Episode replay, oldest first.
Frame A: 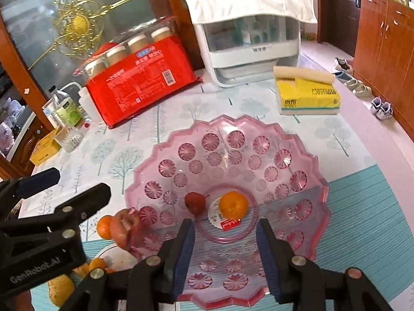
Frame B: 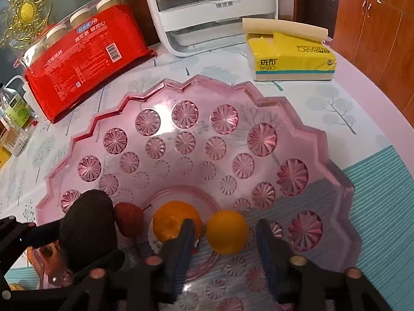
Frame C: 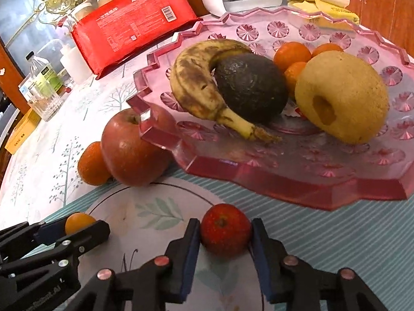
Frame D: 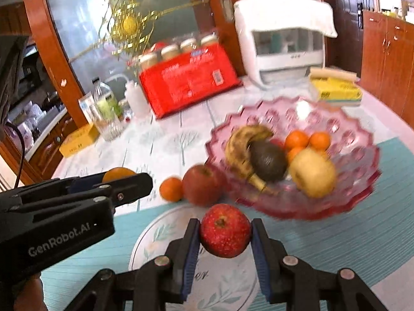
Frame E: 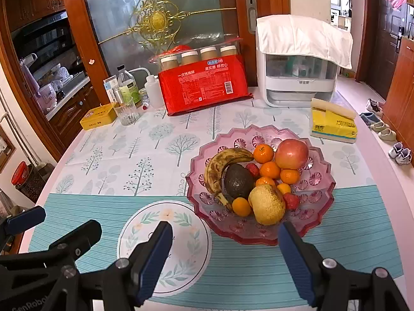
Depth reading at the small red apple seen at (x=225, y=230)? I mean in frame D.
10.3 cm
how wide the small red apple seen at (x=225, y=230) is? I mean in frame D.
3.1 cm
